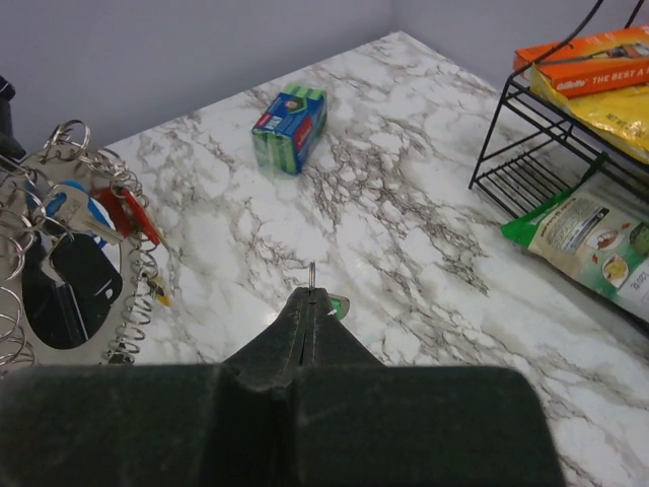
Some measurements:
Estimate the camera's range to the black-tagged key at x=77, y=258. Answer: about 19.4 cm
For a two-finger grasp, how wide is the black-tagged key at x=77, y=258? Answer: about 2.2 cm
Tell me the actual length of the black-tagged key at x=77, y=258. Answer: about 4.2 cm
